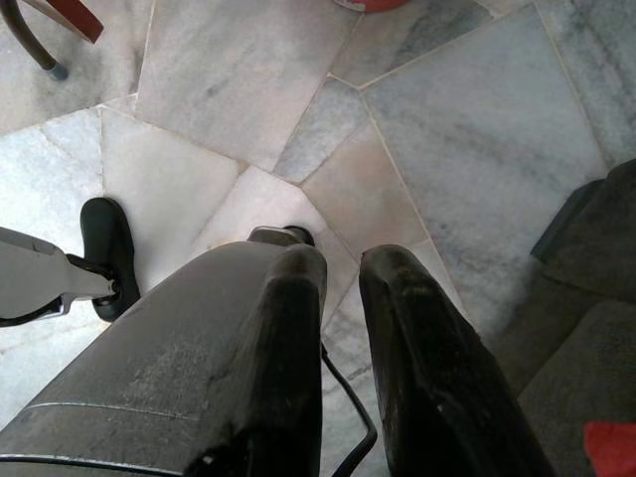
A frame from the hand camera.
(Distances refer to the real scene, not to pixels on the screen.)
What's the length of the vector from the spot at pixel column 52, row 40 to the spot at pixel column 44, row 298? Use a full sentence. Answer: Measured in 3D, the distance from the spot at pixel column 52, row 40 to the spot at pixel column 44, row 298 is 41.1 centimeters.
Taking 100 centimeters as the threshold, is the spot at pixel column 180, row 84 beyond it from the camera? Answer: no
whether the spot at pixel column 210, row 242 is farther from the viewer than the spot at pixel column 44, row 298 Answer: yes
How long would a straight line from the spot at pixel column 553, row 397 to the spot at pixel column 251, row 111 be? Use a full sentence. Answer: Between the spot at pixel column 553, row 397 and the spot at pixel column 251, row 111, the distance is 52.6 centimeters.
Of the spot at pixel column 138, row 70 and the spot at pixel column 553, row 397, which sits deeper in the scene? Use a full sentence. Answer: Of the spot at pixel column 138, row 70 and the spot at pixel column 553, row 397, the one farther from the camera is the spot at pixel column 138, row 70.
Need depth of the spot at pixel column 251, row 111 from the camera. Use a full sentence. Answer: The spot at pixel column 251, row 111 appears at a camera distance of 61.2 centimeters.
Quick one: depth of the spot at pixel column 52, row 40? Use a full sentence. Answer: The spot at pixel column 52, row 40 has a depth from the camera of 60.1 centimeters.
